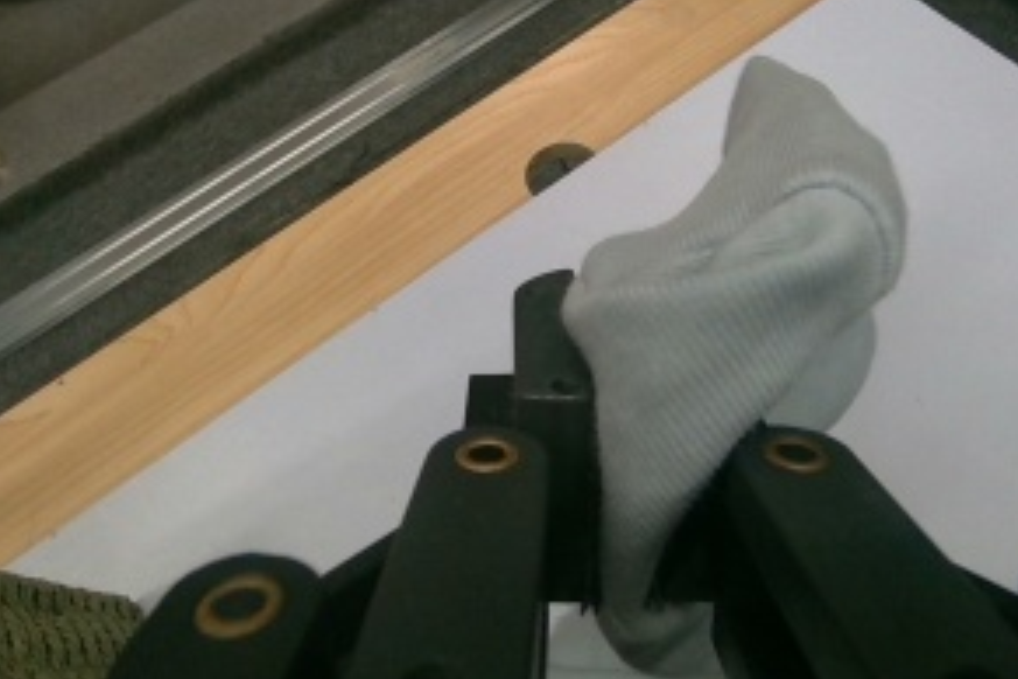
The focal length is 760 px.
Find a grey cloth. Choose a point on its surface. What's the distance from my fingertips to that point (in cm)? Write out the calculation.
Where the fingertips would meet: at (579, 341), depth ~ 11.4 cm
Grey cloth: at (718, 299), depth ~ 7.7 cm
Ahead = object depth - fingertip depth = 7.7 - 11.4 = -3.7 cm
Right of the fingertips ~ 1.1 cm
Down from the fingertips ~ -0.7 cm
Total distance = sqrt(ahead**2 + right**2 + down**2) = sqrt((-3.7)**2 + 1.1**2 + (-0.7)**2) = 3.9 cm
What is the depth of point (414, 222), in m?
0.476
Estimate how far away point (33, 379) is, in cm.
116.6
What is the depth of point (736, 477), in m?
0.073
